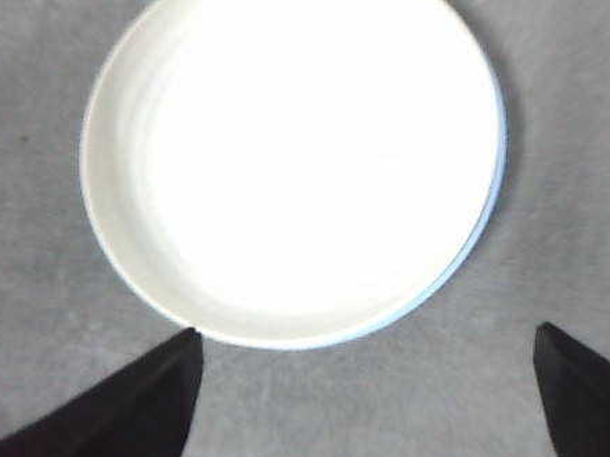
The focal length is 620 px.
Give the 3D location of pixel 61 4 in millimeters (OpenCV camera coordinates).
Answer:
(-152, -141, 404)

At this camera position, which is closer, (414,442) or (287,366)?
(414,442)

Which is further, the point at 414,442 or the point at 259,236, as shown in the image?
the point at 259,236

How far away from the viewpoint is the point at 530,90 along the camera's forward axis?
30.8 cm

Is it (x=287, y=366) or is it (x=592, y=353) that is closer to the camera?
(x=592, y=353)

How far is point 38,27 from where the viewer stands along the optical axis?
0.405 m

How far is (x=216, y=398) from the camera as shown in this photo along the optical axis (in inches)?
12.49

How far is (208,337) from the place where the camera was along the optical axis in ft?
1.069

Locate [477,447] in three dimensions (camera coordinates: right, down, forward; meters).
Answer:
(0.077, 0.097, 0.277)

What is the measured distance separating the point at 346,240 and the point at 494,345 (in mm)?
86

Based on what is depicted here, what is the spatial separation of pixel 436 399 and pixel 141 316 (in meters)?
0.157

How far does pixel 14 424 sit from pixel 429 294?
0.741 ft

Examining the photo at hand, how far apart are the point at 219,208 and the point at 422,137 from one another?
0.113 m

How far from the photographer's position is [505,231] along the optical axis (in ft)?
0.967

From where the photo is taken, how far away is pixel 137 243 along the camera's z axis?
0.327 meters

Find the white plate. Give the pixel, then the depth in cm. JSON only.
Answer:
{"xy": [289, 143], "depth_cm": 33.3}

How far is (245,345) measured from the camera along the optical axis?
0.293 m

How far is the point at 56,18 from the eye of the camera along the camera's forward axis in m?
0.403
